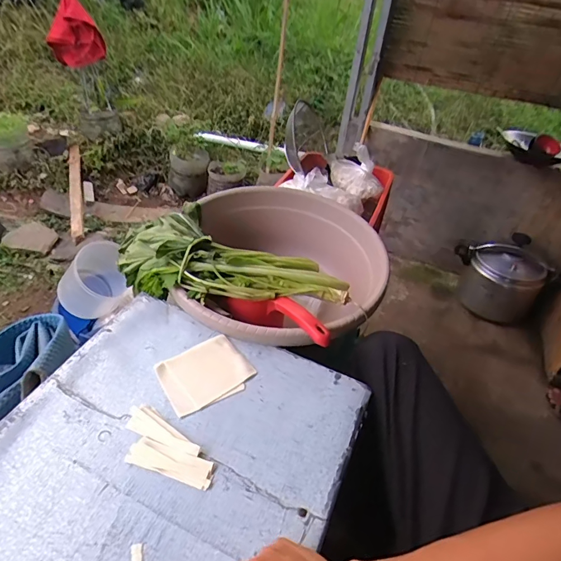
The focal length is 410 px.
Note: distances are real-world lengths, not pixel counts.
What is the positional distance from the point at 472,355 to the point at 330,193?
4.091 feet

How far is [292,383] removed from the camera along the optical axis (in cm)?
60.3

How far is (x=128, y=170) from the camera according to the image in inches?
98.22

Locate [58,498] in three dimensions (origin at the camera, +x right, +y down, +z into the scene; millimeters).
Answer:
(-245, 240, 452)

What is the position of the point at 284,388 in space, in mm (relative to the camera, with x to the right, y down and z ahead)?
(5, 157, 595)

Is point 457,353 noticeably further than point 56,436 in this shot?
Yes

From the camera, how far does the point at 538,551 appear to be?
0.330 metres

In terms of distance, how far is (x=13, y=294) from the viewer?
184.9 centimetres

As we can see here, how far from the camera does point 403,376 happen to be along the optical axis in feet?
1.942

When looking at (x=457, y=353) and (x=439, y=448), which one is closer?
(x=439, y=448)

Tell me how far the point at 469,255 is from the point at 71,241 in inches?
75.13

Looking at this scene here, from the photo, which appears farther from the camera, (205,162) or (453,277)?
(205,162)

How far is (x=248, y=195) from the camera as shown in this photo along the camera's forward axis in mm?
893

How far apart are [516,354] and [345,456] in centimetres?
160.5

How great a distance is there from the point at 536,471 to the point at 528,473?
0.025 m

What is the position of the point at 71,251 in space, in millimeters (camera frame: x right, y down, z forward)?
(-1020, -143, 2000)

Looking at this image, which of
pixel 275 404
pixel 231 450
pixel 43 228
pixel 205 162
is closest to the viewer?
pixel 231 450

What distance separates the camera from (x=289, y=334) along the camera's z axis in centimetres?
63.4

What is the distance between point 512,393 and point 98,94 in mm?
2556

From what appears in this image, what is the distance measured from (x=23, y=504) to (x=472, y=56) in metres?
1.816

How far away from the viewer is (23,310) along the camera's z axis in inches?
71.06

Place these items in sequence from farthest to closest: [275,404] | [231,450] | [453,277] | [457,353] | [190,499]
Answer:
[453,277] → [457,353] → [275,404] → [231,450] → [190,499]

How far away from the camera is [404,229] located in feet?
6.942
